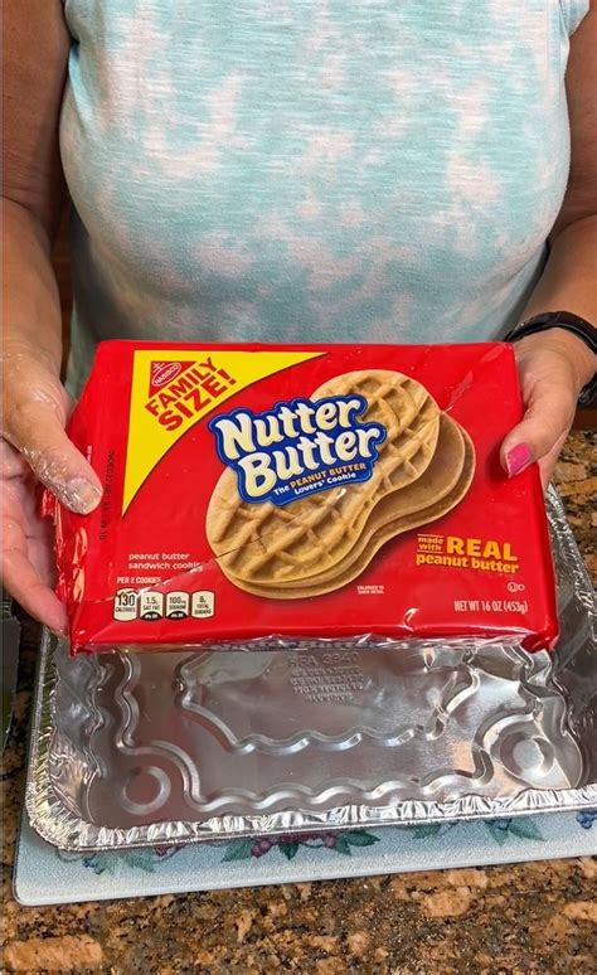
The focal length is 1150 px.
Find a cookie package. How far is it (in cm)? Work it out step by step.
Location: (304, 500)
Edge pixels: (47, 496), (542, 504)
Apparent span = sqrt((542 - 47)^2 + (504 - 496)^2) = 495 px
True span ≈ 25.0 cm
Distance = focal length * true span / apparent span = 1150 * 25.0 / 495 = 58.1 cm
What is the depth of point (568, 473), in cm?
79.1
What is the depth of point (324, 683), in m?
0.678
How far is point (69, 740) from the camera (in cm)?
63.8
